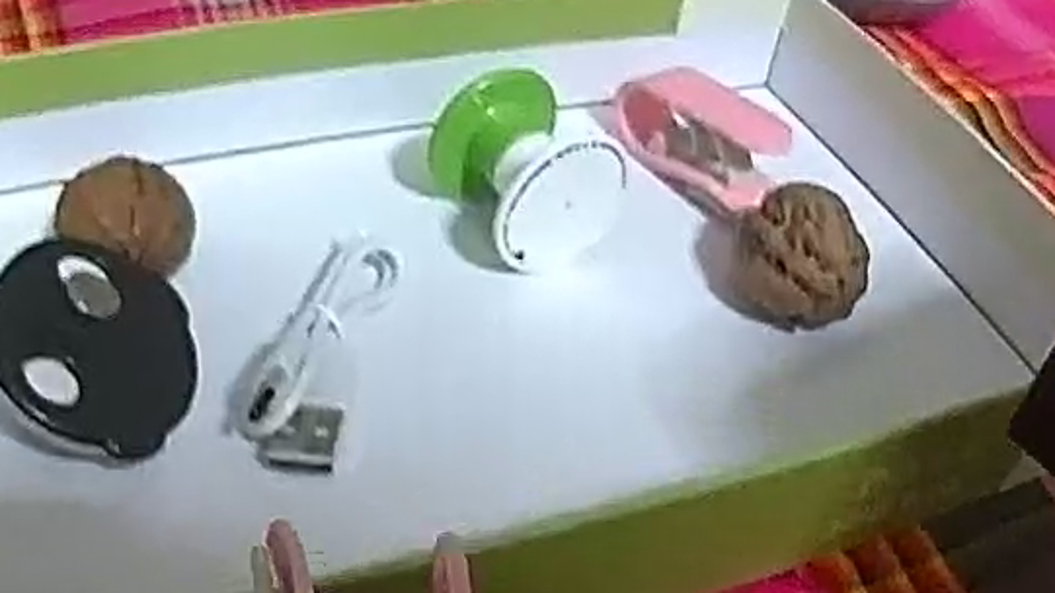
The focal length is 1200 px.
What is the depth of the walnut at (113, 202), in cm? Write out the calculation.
True size ≈ 2.7 cm
Endpoints: (66, 184), (193, 235)
Size in the image = √((193 - 66)² + (235 - 184)²) = 137 px
Depth = focal length × true size / size in the image = 1200 × 2.7 / 137 = 23.6 cm
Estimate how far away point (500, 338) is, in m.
0.24
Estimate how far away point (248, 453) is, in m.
0.21
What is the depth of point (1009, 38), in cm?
37.1
